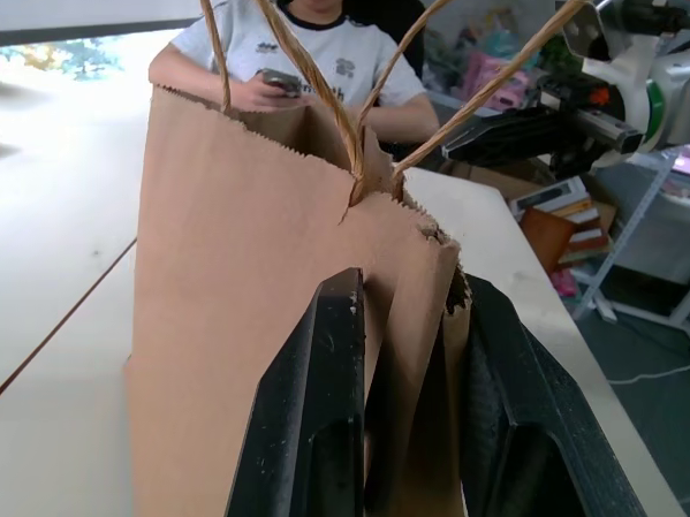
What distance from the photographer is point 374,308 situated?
89mm

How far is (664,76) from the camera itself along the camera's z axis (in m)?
0.283

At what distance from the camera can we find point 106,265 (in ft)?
1.074

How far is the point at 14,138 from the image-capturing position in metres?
0.457

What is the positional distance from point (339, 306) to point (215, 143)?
0.339ft

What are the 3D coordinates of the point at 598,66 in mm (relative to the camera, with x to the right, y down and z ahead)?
(161, -123, 283)

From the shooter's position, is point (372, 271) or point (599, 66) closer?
point (372, 271)

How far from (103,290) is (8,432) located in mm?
110

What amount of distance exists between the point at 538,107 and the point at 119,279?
0.301m

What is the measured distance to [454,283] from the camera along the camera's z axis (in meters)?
0.076

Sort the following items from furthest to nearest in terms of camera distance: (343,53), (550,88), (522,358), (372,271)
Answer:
1. (343,53)
2. (550,88)
3. (372,271)
4. (522,358)

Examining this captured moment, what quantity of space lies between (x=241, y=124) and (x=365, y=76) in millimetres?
955

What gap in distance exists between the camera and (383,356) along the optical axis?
7.8cm

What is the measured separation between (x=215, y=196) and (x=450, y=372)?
4.22 inches

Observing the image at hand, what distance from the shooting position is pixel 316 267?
107 mm

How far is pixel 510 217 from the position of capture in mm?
615

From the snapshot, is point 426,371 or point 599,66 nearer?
point 426,371

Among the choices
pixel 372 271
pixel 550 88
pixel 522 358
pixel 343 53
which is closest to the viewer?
pixel 522 358

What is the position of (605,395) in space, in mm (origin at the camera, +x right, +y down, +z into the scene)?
(200, 106, 343)

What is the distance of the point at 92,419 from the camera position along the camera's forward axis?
0.750 feet

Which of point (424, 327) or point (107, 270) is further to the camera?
point (107, 270)

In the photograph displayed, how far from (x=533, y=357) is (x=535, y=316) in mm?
384

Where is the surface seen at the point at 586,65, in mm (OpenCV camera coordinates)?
(157, -126, 288)
